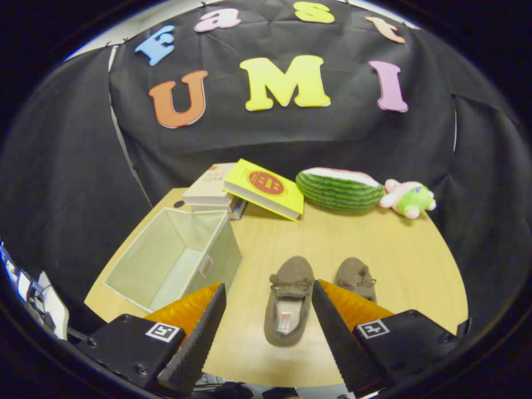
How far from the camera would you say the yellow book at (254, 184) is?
57.0 cm
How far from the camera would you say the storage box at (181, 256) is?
46.9 cm
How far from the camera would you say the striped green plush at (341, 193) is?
51.8 cm
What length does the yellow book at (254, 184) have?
26.5 cm
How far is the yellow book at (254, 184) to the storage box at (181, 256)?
33.5 cm
